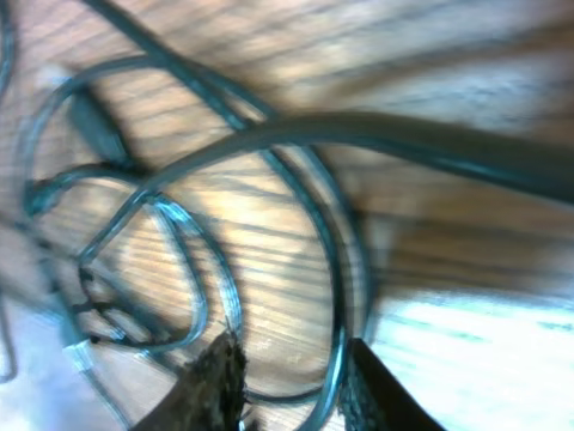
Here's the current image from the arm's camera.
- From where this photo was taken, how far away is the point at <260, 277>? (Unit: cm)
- About 13 cm
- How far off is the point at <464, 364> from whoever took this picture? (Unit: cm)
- About 10 cm
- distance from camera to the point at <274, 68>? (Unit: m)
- About 0.10 m
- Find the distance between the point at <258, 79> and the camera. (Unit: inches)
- About 4 in
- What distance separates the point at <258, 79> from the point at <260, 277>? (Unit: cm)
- About 6 cm
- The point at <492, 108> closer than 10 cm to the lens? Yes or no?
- Yes
